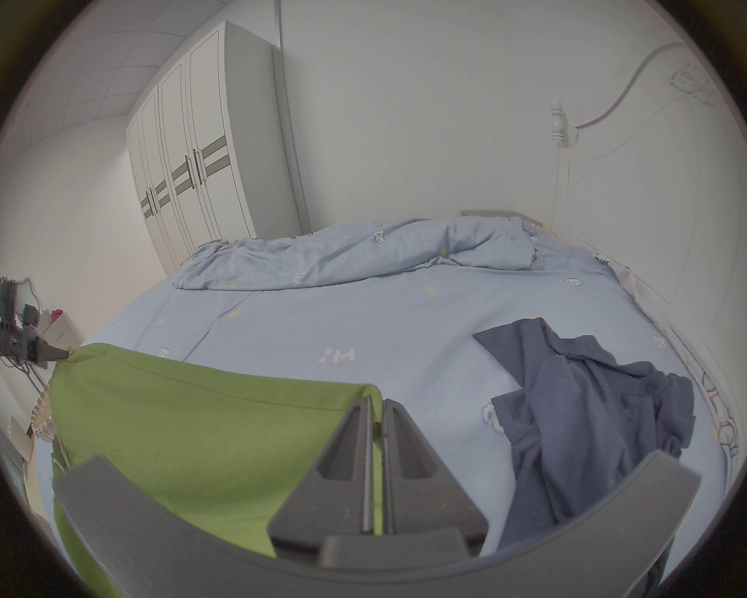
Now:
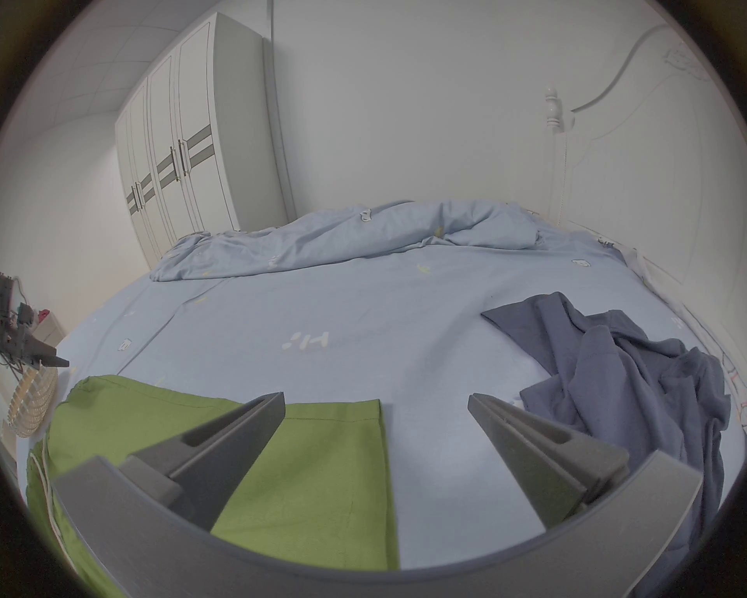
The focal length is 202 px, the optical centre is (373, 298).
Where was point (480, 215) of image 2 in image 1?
[482, 237]
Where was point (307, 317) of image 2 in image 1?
[334, 335]
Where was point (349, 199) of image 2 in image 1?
[361, 207]
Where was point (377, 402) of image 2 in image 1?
[392, 402]
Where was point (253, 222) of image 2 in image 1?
[269, 231]
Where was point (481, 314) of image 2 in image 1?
[473, 335]
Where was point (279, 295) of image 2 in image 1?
[308, 312]
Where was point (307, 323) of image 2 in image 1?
[336, 340]
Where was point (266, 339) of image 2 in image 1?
[303, 353]
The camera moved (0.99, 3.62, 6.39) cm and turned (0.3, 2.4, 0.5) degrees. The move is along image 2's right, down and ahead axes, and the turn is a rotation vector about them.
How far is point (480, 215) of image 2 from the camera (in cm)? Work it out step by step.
Match in image 1: (482, 237)
Lens distortion: too large to triangulate
Estimated depth ≈ 41.7 cm
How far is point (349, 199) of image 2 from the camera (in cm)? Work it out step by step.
Match in image 1: (361, 207)
Lens distortion: small
With the camera's turn undone = (361, 207) rotated by (-0.3, -2.4, -0.5) degrees = (352, 208)
Disparity in y = 208 − 199 = 9 px, too small to triangulate
Estimated depth ≈ 128.2 cm
